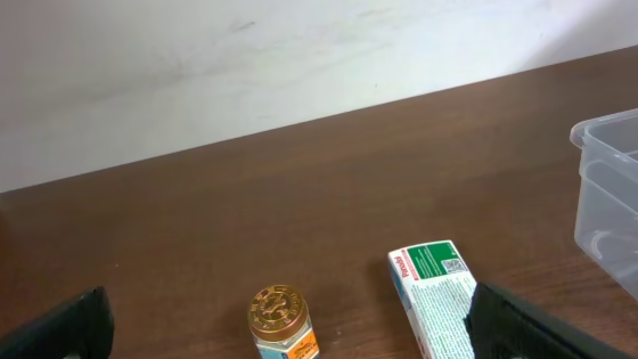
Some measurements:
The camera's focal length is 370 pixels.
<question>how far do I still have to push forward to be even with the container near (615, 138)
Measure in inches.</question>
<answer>6.8</answer>
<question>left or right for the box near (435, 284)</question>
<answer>right</answer>
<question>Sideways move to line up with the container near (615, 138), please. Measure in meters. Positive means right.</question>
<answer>0.227</answer>
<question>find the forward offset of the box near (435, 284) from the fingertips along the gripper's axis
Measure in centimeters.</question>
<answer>12.7</answer>
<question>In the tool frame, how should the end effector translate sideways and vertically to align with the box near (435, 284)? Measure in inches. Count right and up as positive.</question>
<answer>[3.9, -4.4]</answer>
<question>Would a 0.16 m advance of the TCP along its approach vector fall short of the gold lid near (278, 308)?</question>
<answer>No.</answer>
